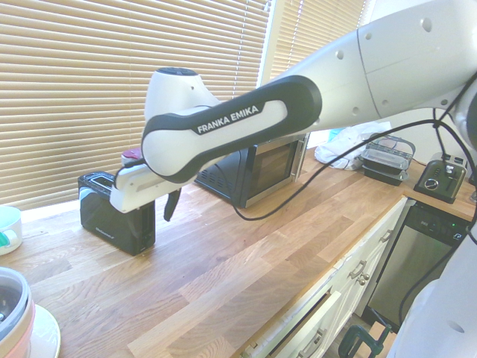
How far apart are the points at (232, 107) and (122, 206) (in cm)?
29.9
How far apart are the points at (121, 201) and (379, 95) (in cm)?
43.2
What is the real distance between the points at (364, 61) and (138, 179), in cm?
39.3
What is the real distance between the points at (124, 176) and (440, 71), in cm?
46.3
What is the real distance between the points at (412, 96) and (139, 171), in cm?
42.6
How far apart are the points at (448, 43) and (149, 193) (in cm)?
49.4
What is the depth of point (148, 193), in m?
0.570
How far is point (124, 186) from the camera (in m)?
0.513
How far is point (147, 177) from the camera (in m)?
0.544
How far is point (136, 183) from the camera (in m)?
0.526
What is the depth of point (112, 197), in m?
0.537
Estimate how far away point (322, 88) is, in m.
0.329
